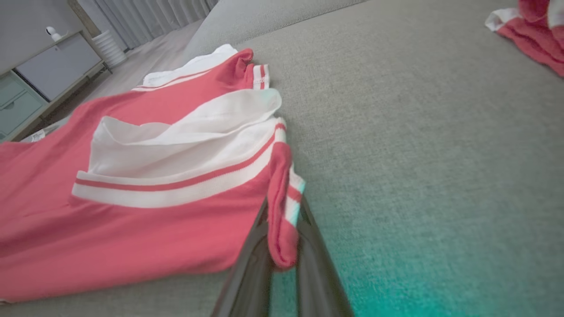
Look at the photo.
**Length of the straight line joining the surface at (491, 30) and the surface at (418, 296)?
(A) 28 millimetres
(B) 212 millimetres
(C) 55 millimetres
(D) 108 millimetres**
B

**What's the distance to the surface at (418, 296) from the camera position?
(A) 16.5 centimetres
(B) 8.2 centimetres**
B

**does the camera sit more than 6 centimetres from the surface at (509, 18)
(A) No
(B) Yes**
B

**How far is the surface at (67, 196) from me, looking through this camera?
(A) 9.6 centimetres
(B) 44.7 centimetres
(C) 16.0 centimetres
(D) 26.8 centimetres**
C

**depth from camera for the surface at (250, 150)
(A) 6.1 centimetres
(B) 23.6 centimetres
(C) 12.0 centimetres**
C

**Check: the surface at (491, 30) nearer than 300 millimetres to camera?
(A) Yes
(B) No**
A

